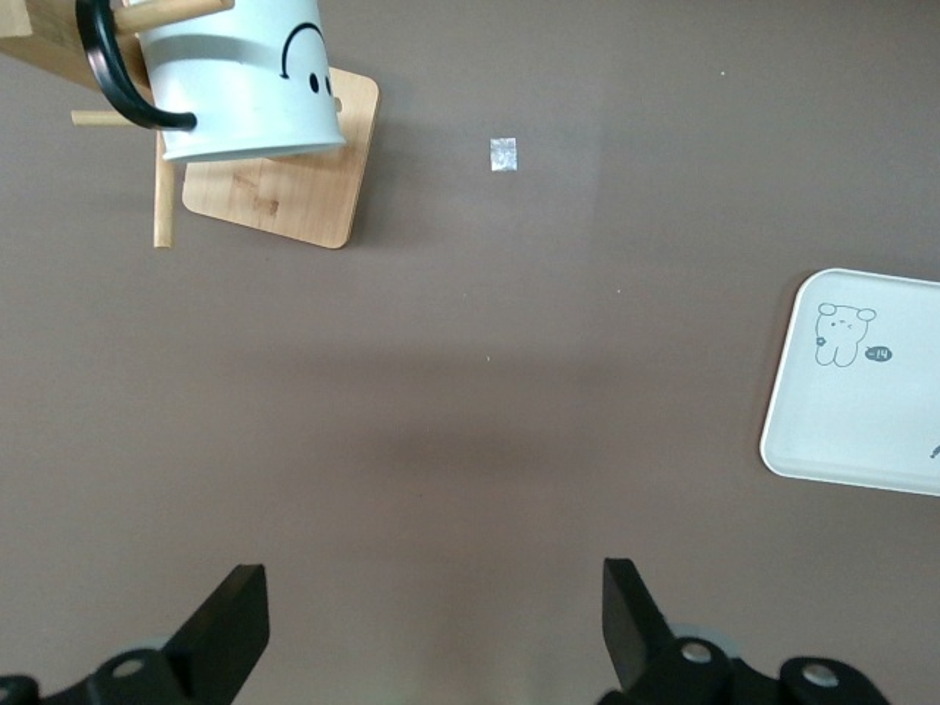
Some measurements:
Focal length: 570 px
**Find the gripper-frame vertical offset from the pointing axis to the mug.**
Up: 184 mm

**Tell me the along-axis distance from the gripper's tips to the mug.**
About 112 mm

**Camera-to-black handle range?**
About 237 mm

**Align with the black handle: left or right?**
Left

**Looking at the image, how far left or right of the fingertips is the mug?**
Left: 98 mm

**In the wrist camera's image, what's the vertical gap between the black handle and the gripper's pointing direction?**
Up: 165 mm

